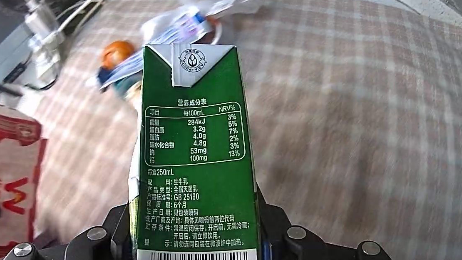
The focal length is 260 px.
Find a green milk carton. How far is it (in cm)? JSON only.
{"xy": [193, 213], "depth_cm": 8.2}
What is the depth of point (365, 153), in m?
0.20
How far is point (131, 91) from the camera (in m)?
0.27
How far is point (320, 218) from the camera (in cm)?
18.8
